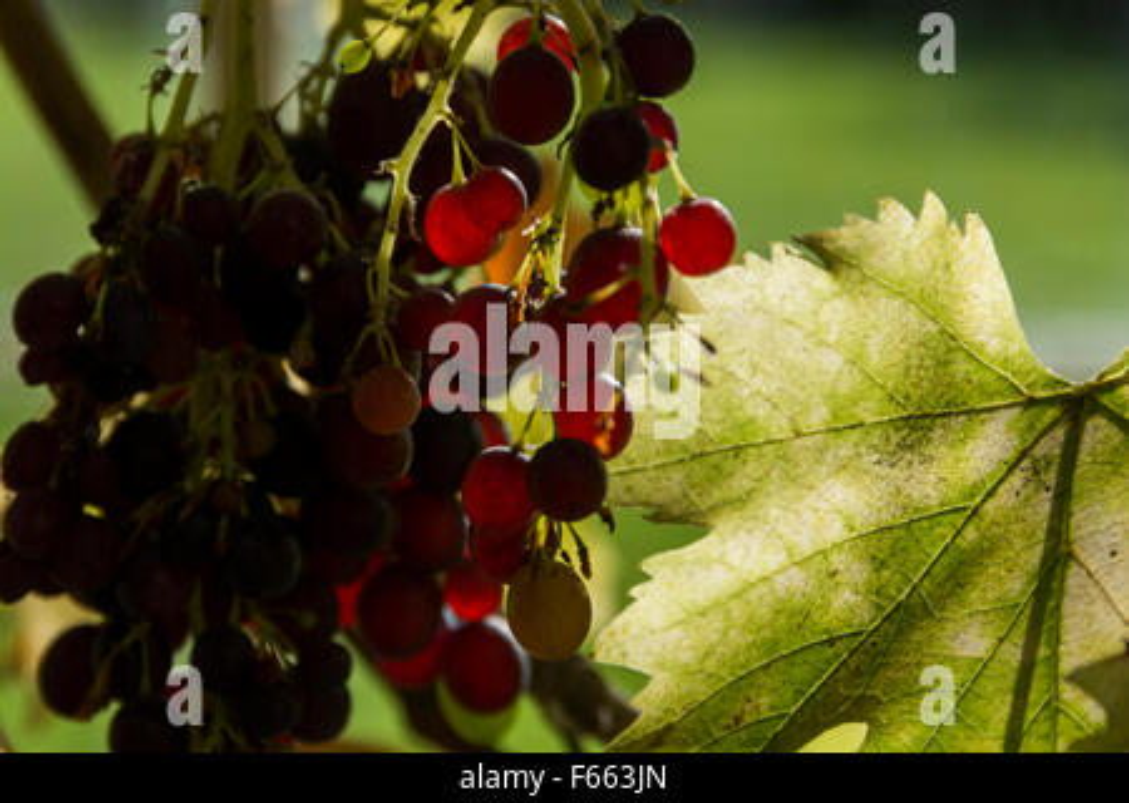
### Tell me the distance from the viewpoint to point <217, 425>. Spell it out.
Fourteen inches.

### camera to the grape at <370, 119> distance pls
Spell it out.
Fourteen inches.

### camera to point <768, 269> distance pls
Spell it out.
Fourteen inches.

### the depth at point <593, 342>? Spell it out.
Twelve inches.

### From the camera, how far is point <1085, 422>? Spell it out.
Fourteen inches.

### Estimate the distance that separates the grape at <370, 119> and point <1085, 422>. Spell it out.
Five inches.

### How far is point <768, 269> located from point <217, 425>? Spell it out.
Four inches.

